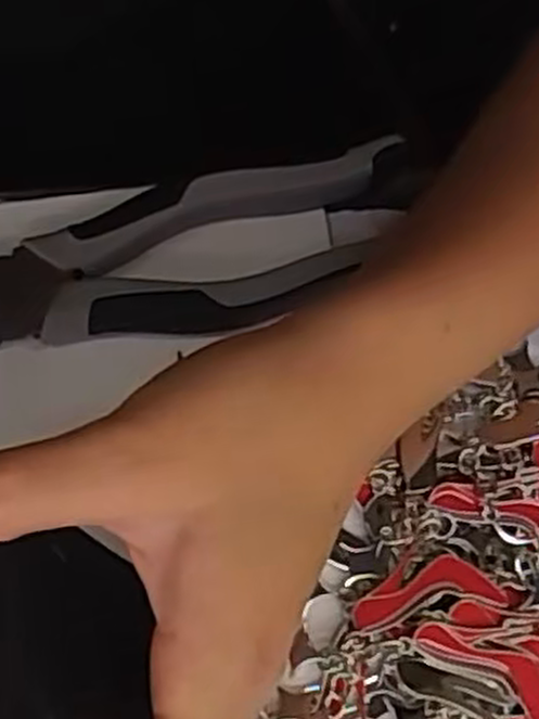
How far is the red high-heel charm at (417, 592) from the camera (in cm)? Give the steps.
Edges: (353, 620), (506, 591)
Actual size ≈ 4.9 cm
Apparent size = √((506 - 353)² + (620 - 591)²) = 156 px
Focal length ≈ 850 px
Distance from the camera = focal length · actual size / apparent size = 850 · 4.9 / 156 = 26.7 cm
